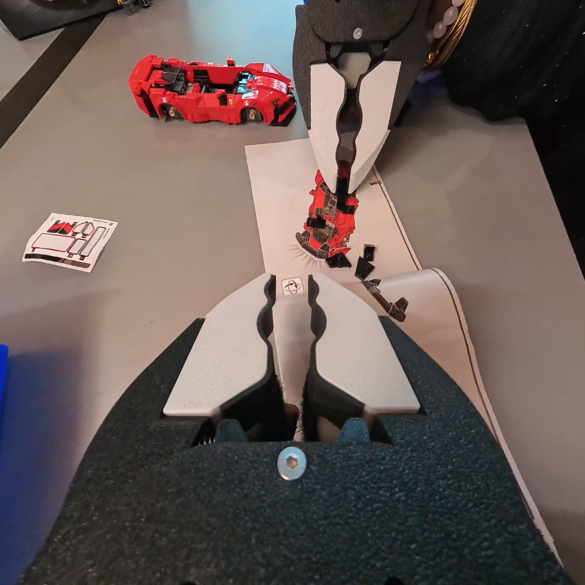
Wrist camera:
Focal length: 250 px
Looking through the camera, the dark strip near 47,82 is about 31.1 centimetres away.
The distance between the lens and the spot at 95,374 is 17.5 centimetres.
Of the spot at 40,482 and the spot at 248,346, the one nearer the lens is the spot at 248,346.
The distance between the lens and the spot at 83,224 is 22.4 centimetres.
